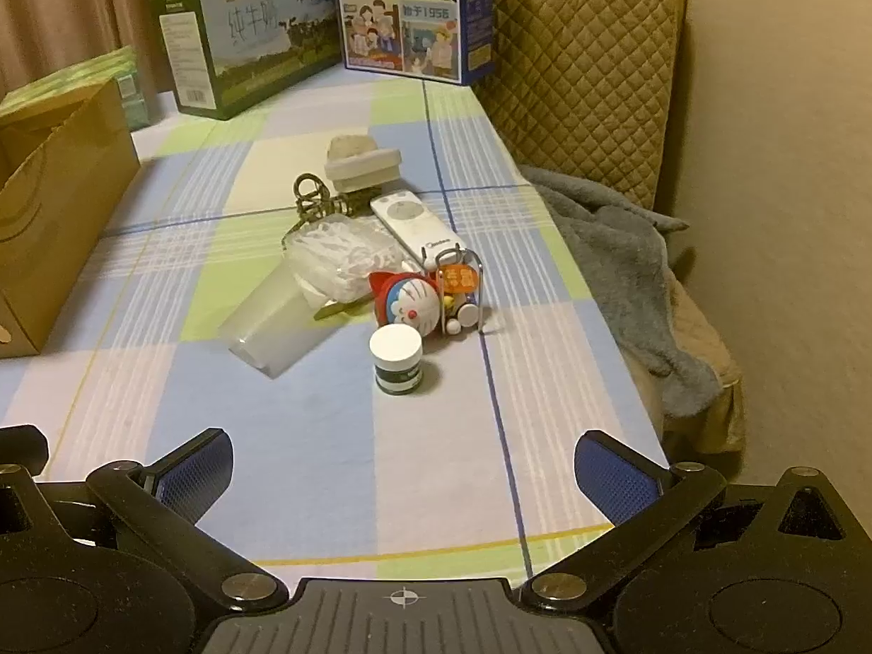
quick one: does the grey cloth seen at [614, 237] move right or left to get to the small white-lidded jar seen at [394, 346]? Left.
Someone wants to drag the white remote seen at [402, 212] to the grey cloth seen at [614, 237]. Do they drag it right or left in the picture? Right.
I'm curious, is the small white-lidded jar seen at [394, 346] wider than 1.1 centimeters? Write 1 for yes and 0 for no. 1
hey, quick one: if someone slid the small white-lidded jar seen at [394, 346] over to the grey cloth seen at [614, 237], would it be getting closer to the camera or farther from it? Farther.
Taking the small white-lidded jar seen at [394, 346] as the starting point, is the white remote seen at [402, 212] up or down in the frame? Up.
Which vertical direction in the frame gets the grey cloth seen at [614, 237] over to the small white-lidded jar seen at [394, 346]? Down.
Is the small white-lidded jar seen at [394, 346] supposed to come closer to the camera or go farther from the camera to get to the white remote seen at [402, 212]? Farther.
